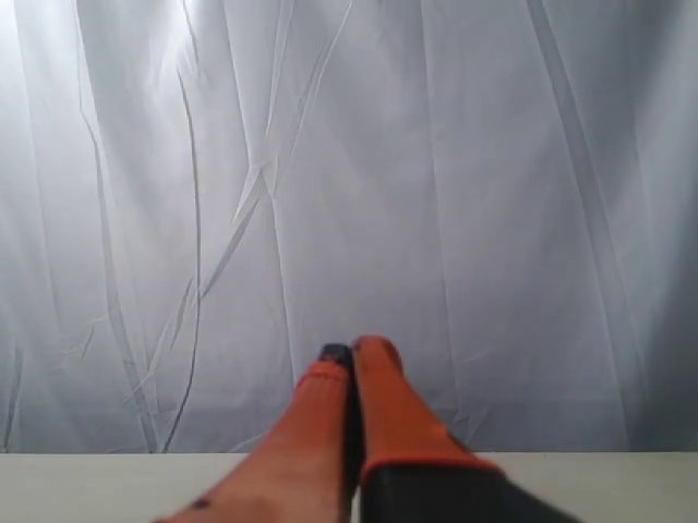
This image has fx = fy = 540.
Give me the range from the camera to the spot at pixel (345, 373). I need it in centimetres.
10.0 centimetres

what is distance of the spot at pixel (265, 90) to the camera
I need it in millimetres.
782 millimetres

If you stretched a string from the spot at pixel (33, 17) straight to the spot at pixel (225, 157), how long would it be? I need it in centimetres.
37.1 centimetres

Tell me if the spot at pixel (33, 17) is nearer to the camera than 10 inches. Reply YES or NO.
NO

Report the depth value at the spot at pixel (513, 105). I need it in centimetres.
72.1 centimetres

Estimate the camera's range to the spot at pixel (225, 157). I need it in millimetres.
810 millimetres

